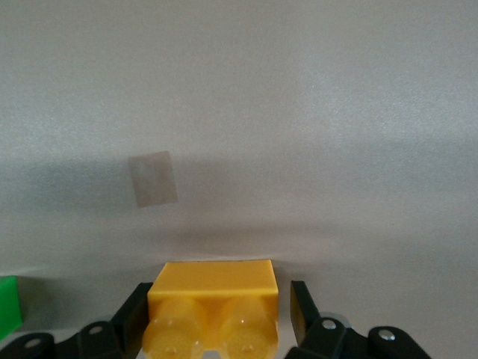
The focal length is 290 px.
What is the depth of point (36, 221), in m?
0.169
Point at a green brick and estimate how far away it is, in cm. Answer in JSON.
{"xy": [13, 310], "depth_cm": 16.8}
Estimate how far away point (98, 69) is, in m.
0.161
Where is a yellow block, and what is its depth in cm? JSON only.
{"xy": [210, 306], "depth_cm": 13.5}
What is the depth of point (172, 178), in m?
0.168
